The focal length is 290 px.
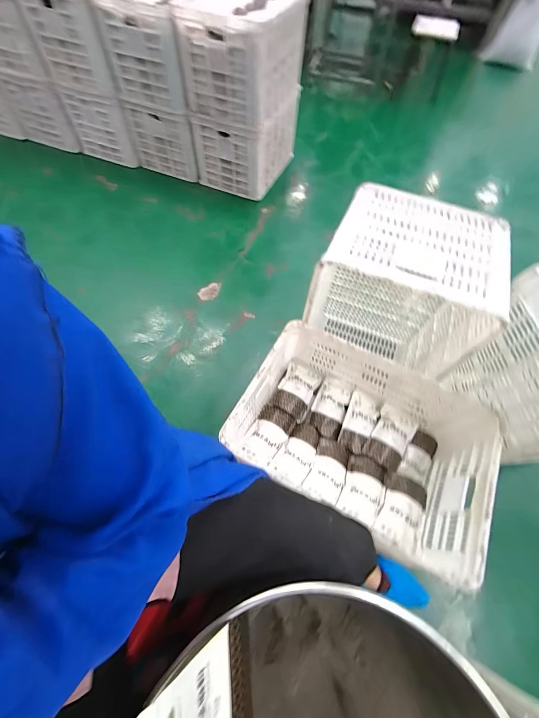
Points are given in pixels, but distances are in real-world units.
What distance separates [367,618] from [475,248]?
2.817ft

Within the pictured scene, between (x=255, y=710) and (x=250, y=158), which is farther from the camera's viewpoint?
(x=250, y=158)

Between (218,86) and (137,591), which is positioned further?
(218,86)

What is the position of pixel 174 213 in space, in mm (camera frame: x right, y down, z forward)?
(-564, -855, 1705)

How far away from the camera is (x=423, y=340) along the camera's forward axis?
3.599 ft

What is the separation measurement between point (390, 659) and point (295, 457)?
0.463 m

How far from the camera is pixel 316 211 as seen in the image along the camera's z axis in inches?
65.45

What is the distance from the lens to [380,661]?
0.479 m

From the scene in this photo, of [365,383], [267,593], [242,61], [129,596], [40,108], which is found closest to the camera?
[129,596]

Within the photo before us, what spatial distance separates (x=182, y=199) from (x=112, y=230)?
0.464m

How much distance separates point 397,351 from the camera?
124.7 centimetres

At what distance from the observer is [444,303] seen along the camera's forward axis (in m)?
1.028

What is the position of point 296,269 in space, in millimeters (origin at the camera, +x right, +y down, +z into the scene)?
(138, -459, 1498)

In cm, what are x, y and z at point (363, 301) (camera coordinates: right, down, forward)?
(37.9, -23.3, 117.5)

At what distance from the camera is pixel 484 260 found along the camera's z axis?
71.0cm

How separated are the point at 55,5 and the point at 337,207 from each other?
1.614 meters

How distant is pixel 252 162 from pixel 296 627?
198.9 cm

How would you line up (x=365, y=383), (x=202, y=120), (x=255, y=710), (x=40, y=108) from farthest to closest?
(x=40, y=108)
(x=202, y=120)
(x=365, y=383)
(x=255, y=710)

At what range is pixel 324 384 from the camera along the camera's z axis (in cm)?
98.8

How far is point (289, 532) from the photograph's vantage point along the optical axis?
458mm

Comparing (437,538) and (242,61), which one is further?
(242,61)

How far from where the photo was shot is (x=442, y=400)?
81.9 cm

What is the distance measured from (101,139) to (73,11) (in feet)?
1.804
